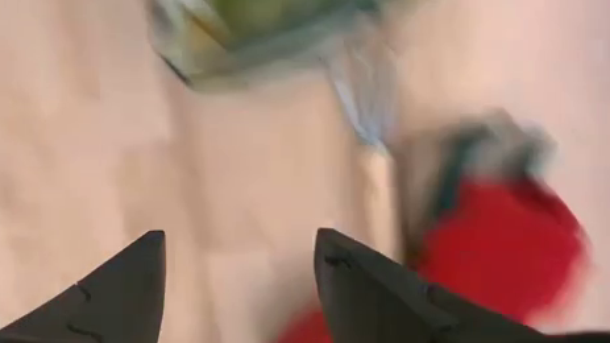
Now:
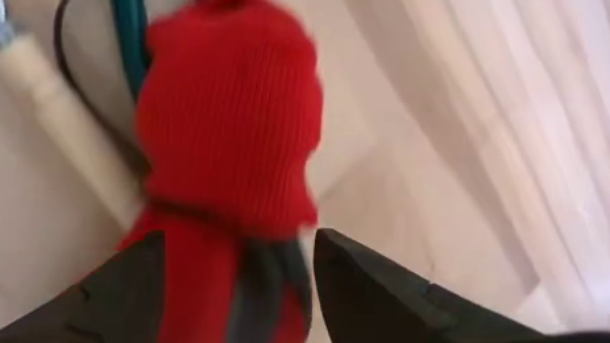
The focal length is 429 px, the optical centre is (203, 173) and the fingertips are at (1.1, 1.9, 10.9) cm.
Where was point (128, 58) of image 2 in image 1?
[441, 193]
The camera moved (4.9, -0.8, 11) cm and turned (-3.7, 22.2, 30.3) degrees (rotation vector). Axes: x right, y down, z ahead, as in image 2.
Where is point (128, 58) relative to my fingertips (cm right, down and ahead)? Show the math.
In image 1: (441, 193)
Lens distortion: small
Corrected for the turn = (441, 193) rotated by (3.7, -22.2, -30.3) degrees = (236, 97)
Shift in x = 236 − 128 = 108 px
Pixels from centre = 236 − 203 = 33 px
Depth = (focal length × move right − pixels from centre × move ahead) ÷ shift = (429 × 4.9 − 33 × 11) ÷ 108 = (2102.1 − 363) ÷ 108 = 1739.1 ÷ 108 = 16.1 cm
Right of the camera = (x − centre x) × depth ÷ focal length = (128 − 203) × 16.1 ÷ 429 = -2.8 cm
Down from the camera = (y − centre y) × depth ÷ focal length = (58 − 173) × 16.1 ÷ 429 = -4.3 cm
From the fingertips = (right, down, depth) − fingertips = (-2.8, -4.3, 16.1) − (1.1, 1.9, 10.9) = (-3.9, -6.2, 5.2) cm
Would the fingertips close on that exact spot? no
